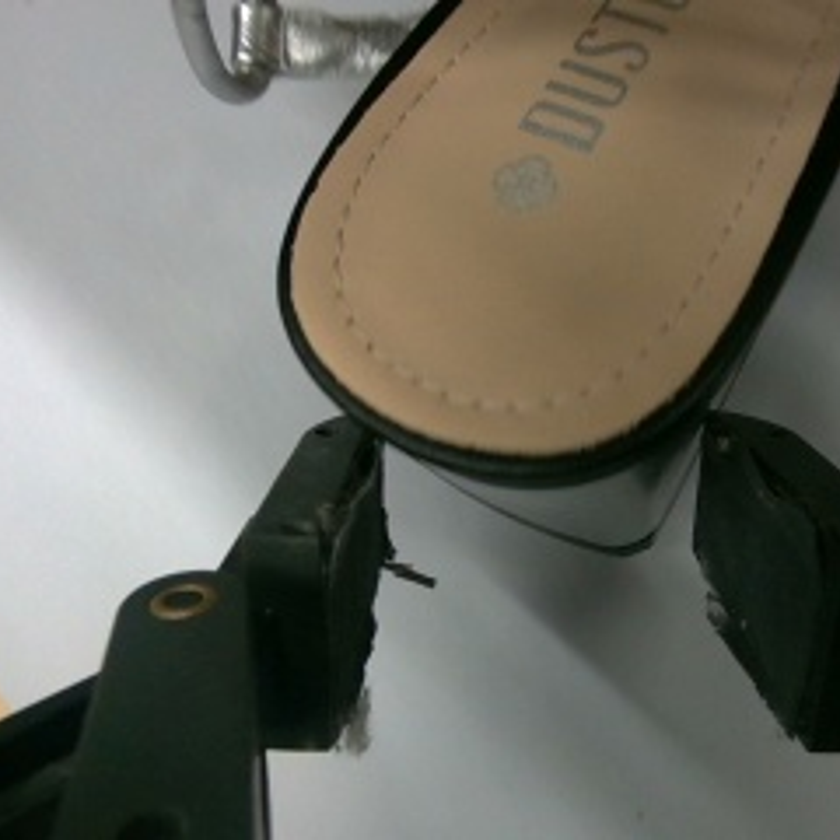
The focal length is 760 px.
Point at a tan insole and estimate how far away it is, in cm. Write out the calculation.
Location: (544, 208)
Opposite edges: (383, 97), (755, 269)
Apparent span = √((755 - 383)² + (269 - 97)²) = 410 px
Actual span ≈ 5.1 cm
Distance from the camera = focal length × actual span / apparent span = 760 × 5.1 / 410 = 9.5 cm
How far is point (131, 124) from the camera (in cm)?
17.4
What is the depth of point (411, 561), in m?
0.140
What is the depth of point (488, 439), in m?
0.096
